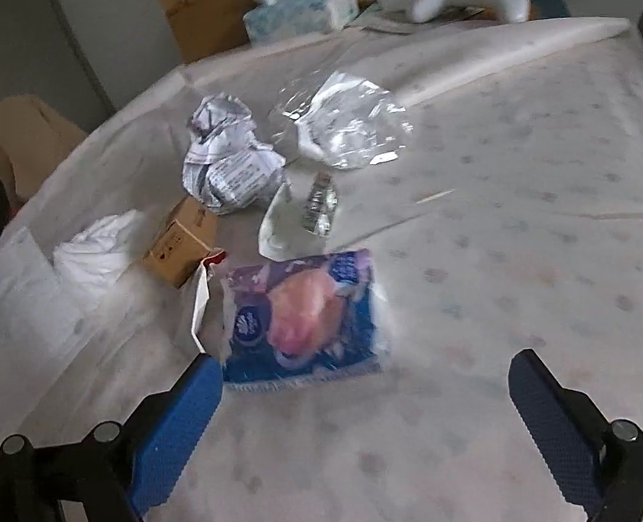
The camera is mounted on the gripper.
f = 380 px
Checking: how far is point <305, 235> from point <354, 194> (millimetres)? Approx. 45 mm
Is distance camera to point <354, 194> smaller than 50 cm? Yes
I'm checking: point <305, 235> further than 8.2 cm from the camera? Yes
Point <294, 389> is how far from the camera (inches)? Approx. 6.0 in
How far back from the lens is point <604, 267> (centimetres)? Approx. 13.9 cm
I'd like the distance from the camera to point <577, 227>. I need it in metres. Approx. 0.156 m
